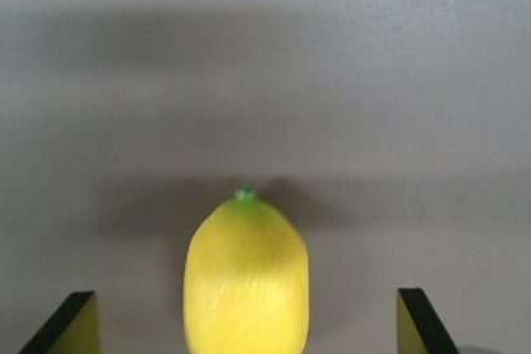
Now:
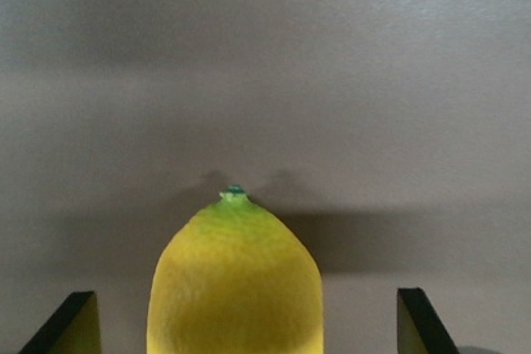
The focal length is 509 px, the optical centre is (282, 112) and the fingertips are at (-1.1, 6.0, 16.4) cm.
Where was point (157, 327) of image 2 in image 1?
[189, 300]
